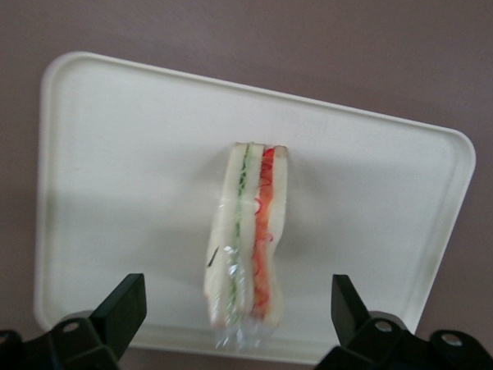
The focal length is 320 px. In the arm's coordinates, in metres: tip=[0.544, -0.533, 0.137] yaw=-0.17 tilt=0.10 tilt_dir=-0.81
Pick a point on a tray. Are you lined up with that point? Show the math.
Tray: at (137, 136)
Going straight down, the gripper lands at: (239, 235)
Offset right in the image ≈ -0.086 m
Offset up in the image ≈ 0.061 m
Image right, in the arm's axes = (cos(yaw), sin(yaw)) = (cos(-0.17), sin(-0.17)) = (0.986, -0.169)
Image up, in the arm's axes = (-sin(yaw), cos(yaw)) = (0.169, 0.986)
Move = offset right × image right + offset up × image up = -0.086 × (0.986, -0.169) + 0.061 × (0.169, 0.986) = (-0.074, 0.075) m
Goal = tip + move = (0.544, -0.533) + (-0.074, 0.075) = (0.470, -0.458) m
Length of the move = √((-0.074)² + 0.075²) = 0.105 m
Lined up (within 0.02 m)? 0.105 ≥ 0.02, so no
